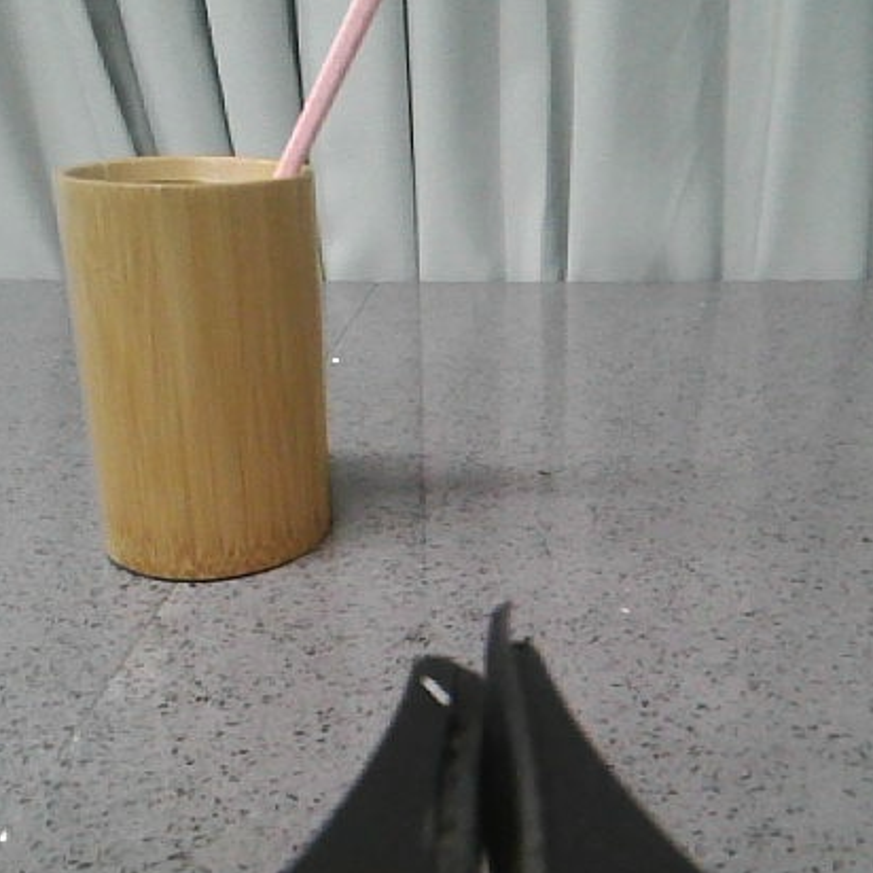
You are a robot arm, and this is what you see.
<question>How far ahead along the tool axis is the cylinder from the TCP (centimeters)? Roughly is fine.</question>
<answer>Roughly 21 centimeters</answer>
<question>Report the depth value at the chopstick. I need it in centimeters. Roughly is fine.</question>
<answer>Roughly 32 centimeters</answer>
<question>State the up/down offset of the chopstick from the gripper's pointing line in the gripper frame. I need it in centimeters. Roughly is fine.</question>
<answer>7 centimeters up</answer>
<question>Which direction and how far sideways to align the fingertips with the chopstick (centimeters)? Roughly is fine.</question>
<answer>4 centimeters to the left</answer>
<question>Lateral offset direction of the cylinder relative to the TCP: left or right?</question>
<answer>Left</answer>
